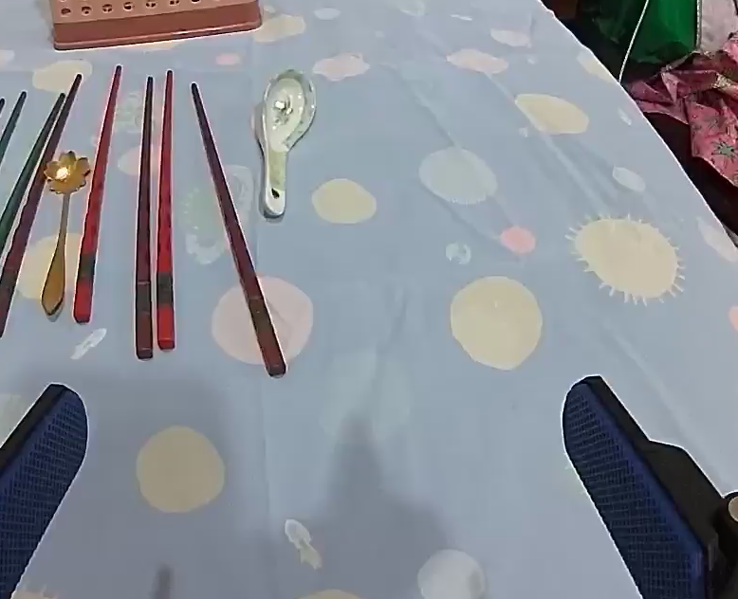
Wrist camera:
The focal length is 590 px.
- camera range to pixel (700, 537) (mm): 69
- camera range to pixel (142, 368) (mm): 238
- camera range to pixel (506, 216) (mm): 315
- camera range to pixel (626, 245) (mm): 308
- camera range to pixel (635, 333) (mm): 270
- camera range to pixel (196, 31) (mm): 438
- pixel (488, 575) camera range (mm): 194
